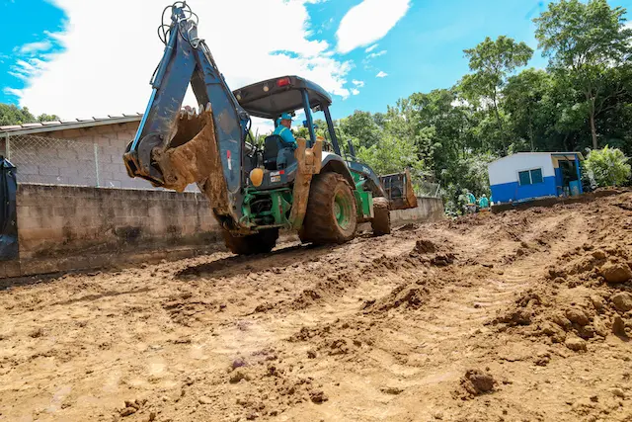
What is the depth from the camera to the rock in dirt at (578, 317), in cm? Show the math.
Opposite edges: (565, 313), (589, 320)
Physical span across the view ≈ 14.6 cm
Span in the image = √((589 - 565)² + (320 - 313)²) = 25 px
Focal length ≈ 410 px
Distance from the camera = focal length × physical span / span in the image = 410 × 14.6 / 25 = 239.4 cm
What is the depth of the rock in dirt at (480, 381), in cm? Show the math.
Opposite edges: (460, 382), (496, 382)
Physical span across the view ≈ 16.4 cm
Span in the image = 496 - 460 = 36 px
Distance from the camera = focal length × physical span / span in the image = 410 × 16.4 / 36 = 186.8 cm
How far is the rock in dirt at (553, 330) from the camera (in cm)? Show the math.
Opposite edges: (544, 322), (563, 341)
Physical span across the view ≈ 15.1 cm
Span in the image = √((563 - 544)² + (341 - 322)²) = 27 px
Distance from the camera = focal length × physical span / span in the image = 410 × 15.1 / 27 = 229.3 cm
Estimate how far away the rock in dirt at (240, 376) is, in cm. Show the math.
Opposite edges: (229, 381), (249, 376)
Physical span across the view ≈ 12.3 cm
Span in the image = √((249 - 229)² + (381 - 376)²) = 21 px
Distance from the camera = focal length × physical span / span in the image = 410 × 12.3 / 21 = 240.1 cm
